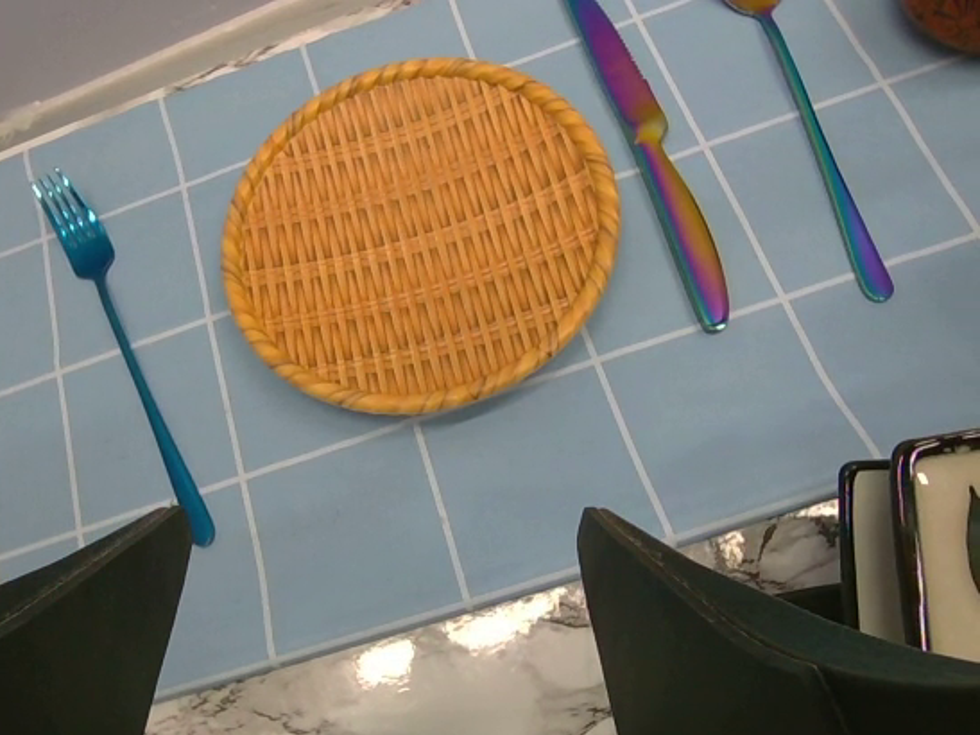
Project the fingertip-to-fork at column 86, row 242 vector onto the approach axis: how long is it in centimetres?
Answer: 22.5 centimeters
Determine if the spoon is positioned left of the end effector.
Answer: No
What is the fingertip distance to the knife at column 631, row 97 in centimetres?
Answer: 27.7 centimeters
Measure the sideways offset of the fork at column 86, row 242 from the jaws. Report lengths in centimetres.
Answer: Left by 16.0 centimeters
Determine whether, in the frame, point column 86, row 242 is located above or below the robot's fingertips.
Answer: Above
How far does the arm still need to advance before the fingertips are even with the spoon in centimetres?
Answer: 15.4 centimeters
